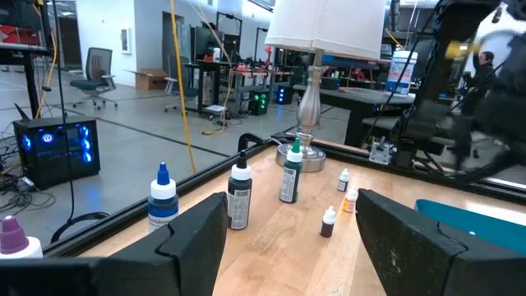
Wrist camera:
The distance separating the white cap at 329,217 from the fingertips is 31.8cm.
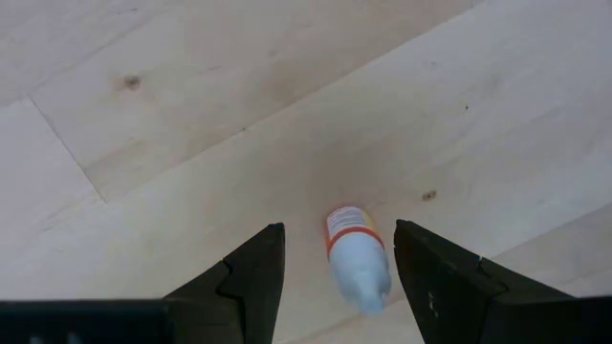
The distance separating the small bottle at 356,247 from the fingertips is 1.7cm.
